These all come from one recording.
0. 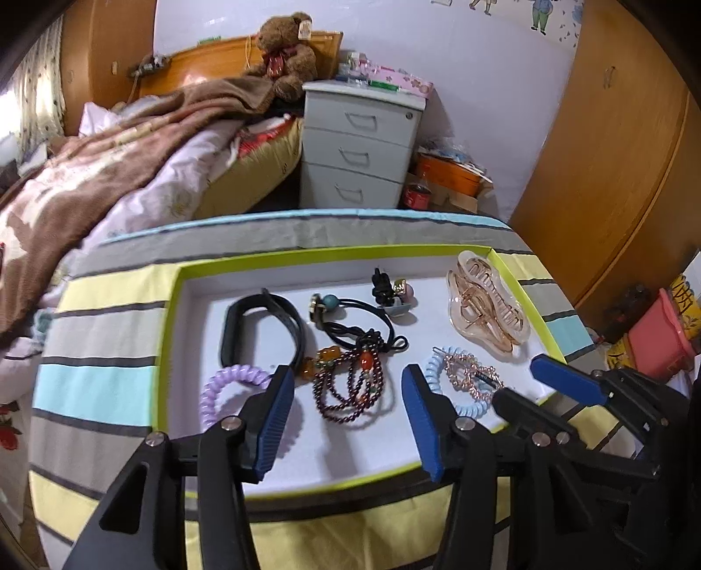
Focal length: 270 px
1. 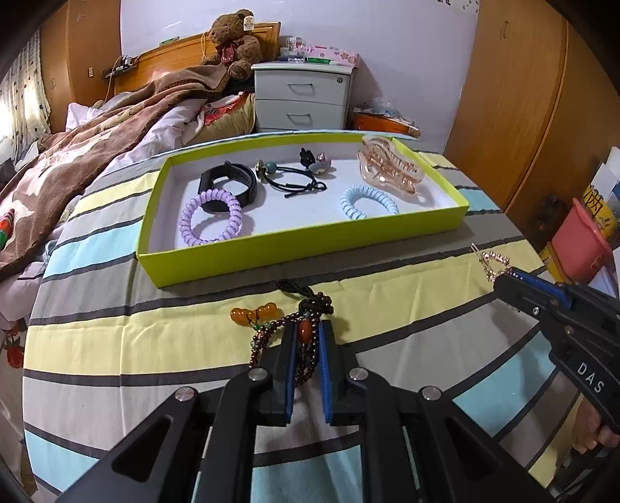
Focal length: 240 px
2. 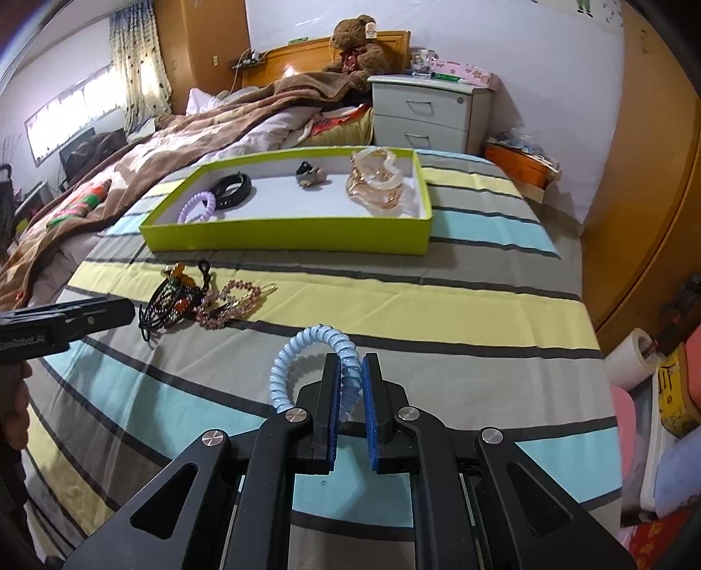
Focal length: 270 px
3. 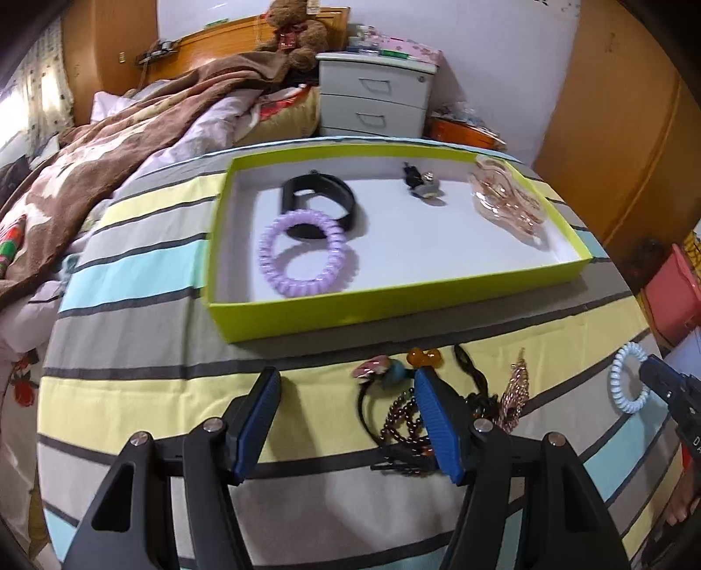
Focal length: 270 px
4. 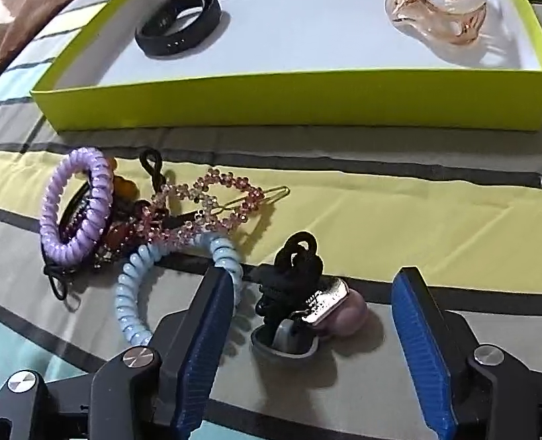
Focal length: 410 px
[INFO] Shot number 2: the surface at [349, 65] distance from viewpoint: 88.3 centimetres
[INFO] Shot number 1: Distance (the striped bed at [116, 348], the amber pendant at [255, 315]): 10.3 centimetres
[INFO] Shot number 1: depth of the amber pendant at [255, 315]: 13.8 centimetres
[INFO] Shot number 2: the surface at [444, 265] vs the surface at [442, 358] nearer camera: the surface at [442, 358]
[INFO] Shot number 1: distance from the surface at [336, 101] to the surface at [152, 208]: 90.1 centimetres
